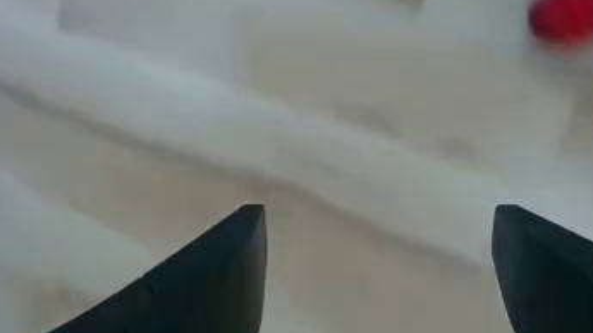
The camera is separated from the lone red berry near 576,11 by 0.15 m.
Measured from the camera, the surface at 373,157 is 0.20 m away.
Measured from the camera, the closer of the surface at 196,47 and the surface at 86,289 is the surface at 196,47.
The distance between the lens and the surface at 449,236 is 0.20 m.
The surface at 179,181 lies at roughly 0.25 m from the camera.
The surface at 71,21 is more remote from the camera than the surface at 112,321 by 0.20 m.
